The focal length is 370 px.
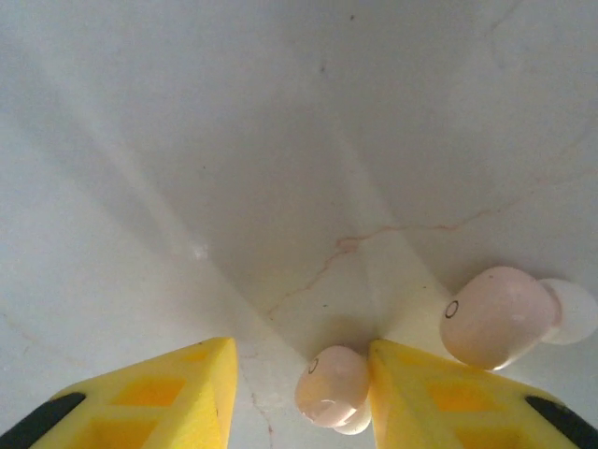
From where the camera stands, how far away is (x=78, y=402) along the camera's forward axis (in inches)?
2.41

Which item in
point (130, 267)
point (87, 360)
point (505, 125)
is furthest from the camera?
point (87, 360)

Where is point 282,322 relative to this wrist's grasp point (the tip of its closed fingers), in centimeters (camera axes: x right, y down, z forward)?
(-0.5, -0.9, -0.2)

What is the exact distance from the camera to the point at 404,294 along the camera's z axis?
0.267 feet

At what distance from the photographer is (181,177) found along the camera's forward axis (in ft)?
0.249

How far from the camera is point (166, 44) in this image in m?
0.063

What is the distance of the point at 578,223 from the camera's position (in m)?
0.066

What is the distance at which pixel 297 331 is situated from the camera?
0.304ft

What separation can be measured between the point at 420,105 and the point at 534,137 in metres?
0.020

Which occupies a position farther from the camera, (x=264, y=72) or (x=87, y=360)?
(x=87, y=360)

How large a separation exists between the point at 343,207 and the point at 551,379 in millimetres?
67

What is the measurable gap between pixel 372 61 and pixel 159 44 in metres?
0.037

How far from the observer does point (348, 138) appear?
0.217 ft

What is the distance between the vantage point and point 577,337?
78mm

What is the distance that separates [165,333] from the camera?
0.334 ft

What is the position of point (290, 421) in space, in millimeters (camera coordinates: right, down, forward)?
(-2, 61, 113)

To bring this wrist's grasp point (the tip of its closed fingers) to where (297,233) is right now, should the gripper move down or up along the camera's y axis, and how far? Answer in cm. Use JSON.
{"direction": "up", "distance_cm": 3.2}

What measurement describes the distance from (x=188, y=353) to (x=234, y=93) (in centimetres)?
5.6

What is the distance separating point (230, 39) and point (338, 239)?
0.043 m

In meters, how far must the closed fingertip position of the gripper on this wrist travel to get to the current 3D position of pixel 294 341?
0.004

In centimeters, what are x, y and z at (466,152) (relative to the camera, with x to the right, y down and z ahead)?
(3.0, -1.3, 6.4)

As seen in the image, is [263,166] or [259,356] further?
[259,356]

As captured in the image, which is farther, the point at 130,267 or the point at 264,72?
the point at 130,267

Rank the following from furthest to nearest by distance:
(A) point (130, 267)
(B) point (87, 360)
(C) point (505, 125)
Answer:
(B) point (87, 360) > (A) point (130, 267) > (C) point (505, 125)

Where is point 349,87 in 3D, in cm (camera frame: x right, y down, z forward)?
(0.9, -2.3, 6.2)

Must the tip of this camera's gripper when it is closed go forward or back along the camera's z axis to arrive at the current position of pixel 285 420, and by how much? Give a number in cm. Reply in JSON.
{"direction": "forward", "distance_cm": 1.9}
